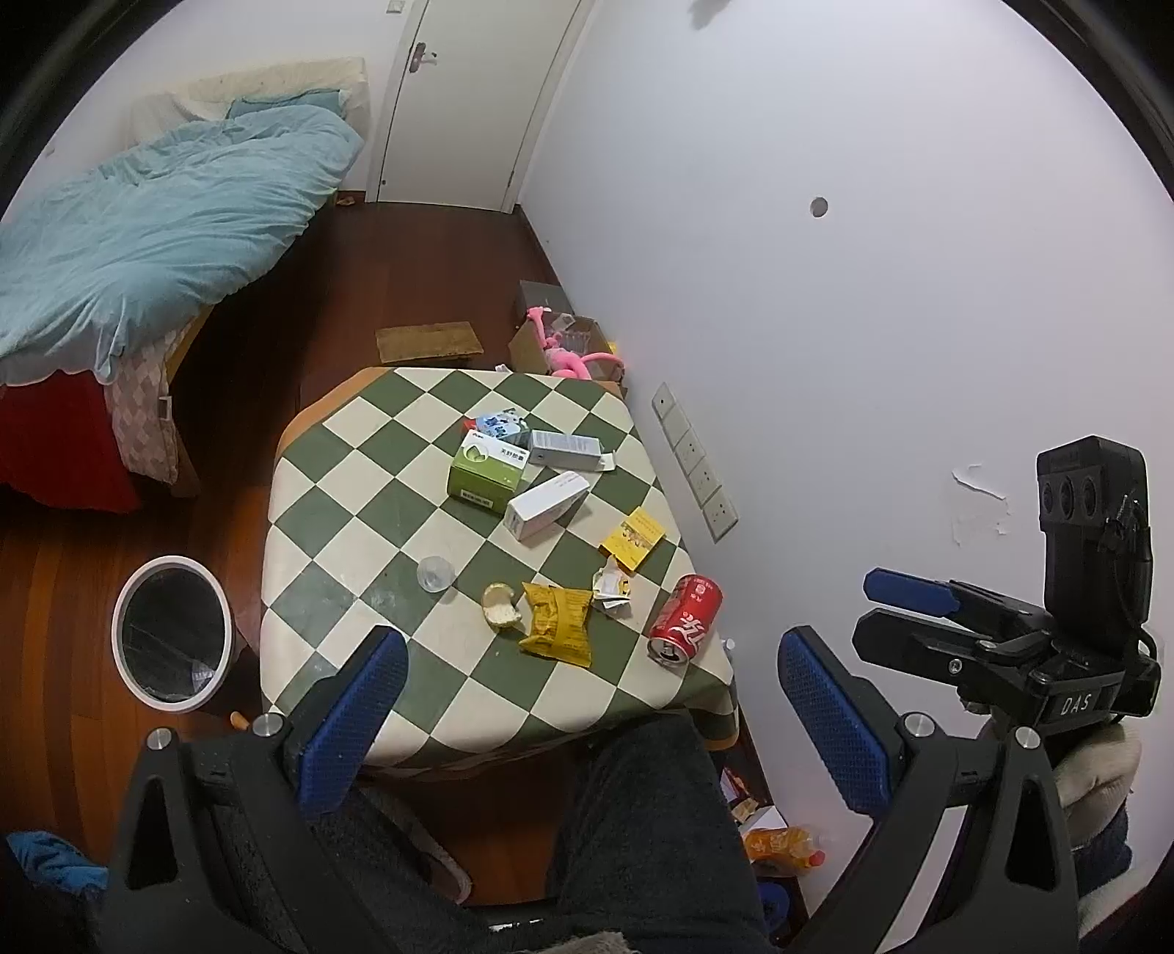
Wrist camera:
The yellow snack bag located at (560, 610) is the target; the vertical direction the green box located at (486, 465) needs to travel in the image is down.
Looking at the image, the green box located at (486, 465) is positioned relative to the can located at (682, 624) in this vertical direction: up.
compared to the green box located at (486, 465), the can located at (682, 624) is more to the right in this shot.
